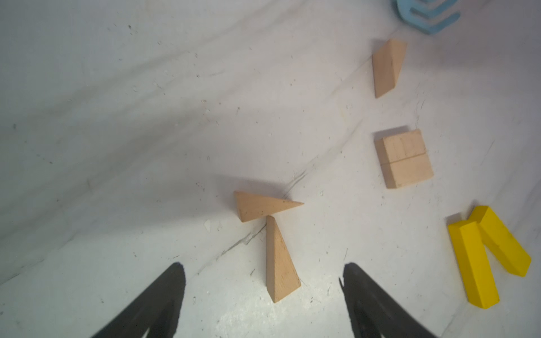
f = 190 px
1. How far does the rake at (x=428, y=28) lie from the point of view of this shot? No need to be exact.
0.28 meters
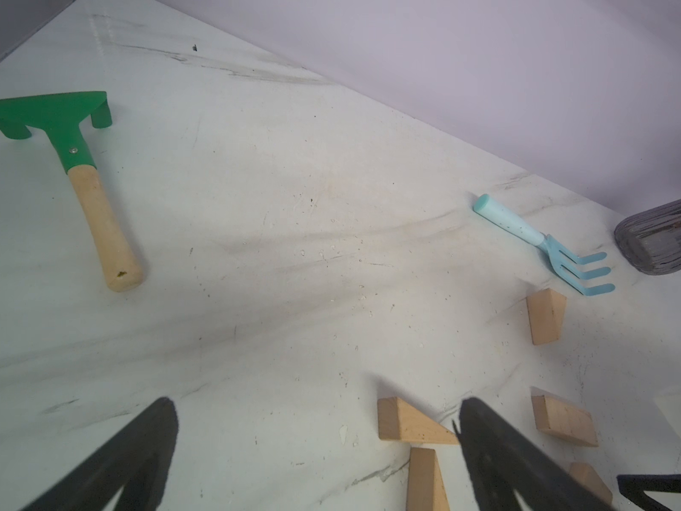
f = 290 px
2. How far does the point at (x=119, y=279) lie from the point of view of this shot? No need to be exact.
0.18 meters
